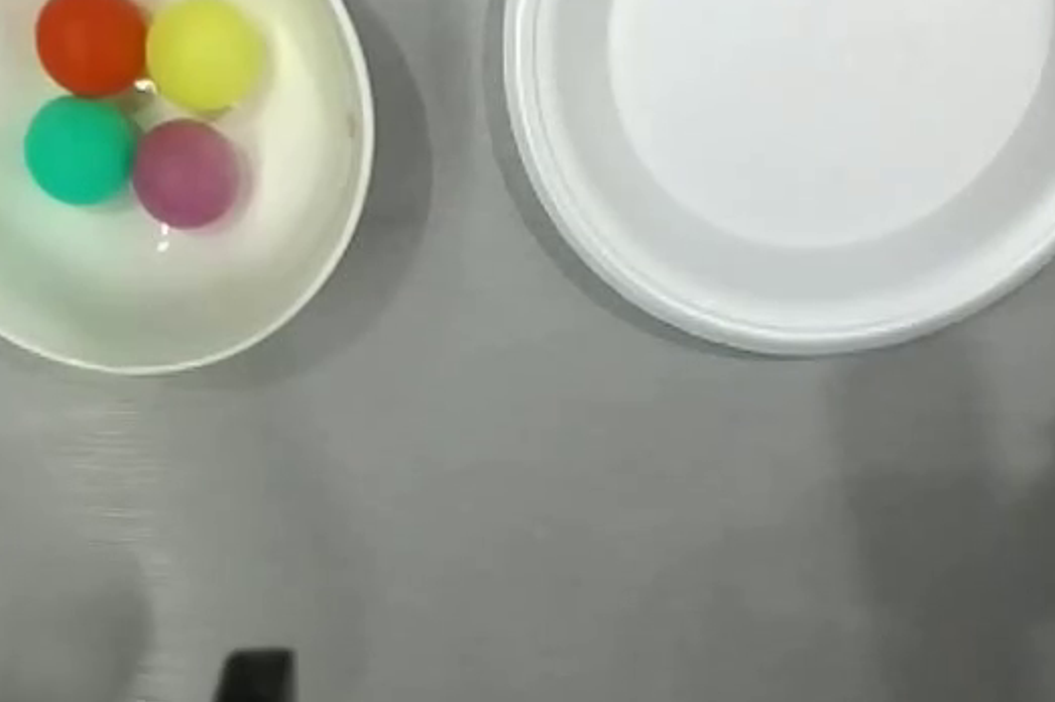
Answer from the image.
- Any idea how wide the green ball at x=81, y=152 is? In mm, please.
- about 38 millimeters
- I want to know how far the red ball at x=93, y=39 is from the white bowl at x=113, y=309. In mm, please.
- about 97 millimeters
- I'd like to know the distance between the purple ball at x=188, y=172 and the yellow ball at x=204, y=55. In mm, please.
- about 41 millimeters
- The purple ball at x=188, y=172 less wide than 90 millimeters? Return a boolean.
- true
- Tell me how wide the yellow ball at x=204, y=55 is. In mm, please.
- about 43 millimeters
